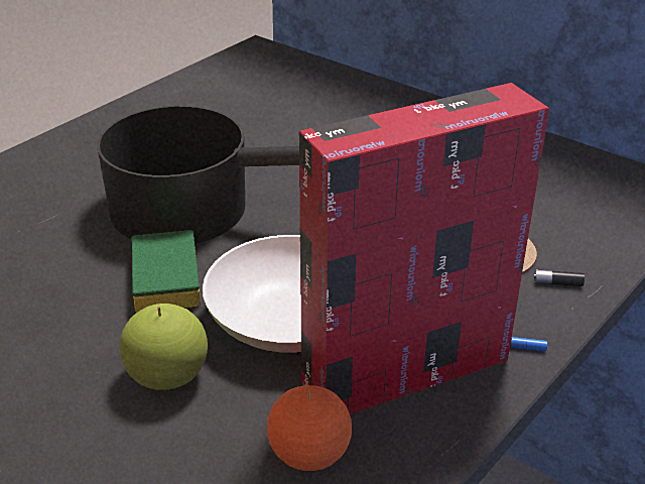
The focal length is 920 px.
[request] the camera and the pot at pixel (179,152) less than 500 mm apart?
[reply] nope
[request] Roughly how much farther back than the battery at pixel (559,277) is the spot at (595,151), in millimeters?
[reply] 243
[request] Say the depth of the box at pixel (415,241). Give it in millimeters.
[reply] 755
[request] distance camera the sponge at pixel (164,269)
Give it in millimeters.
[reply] 968
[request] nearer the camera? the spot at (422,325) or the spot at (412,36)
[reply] spot at (422,325)
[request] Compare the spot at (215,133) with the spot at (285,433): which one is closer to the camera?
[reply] spot at (285,433)
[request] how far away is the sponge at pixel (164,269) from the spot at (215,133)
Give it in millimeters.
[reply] 237
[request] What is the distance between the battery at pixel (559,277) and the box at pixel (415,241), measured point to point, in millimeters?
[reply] 294
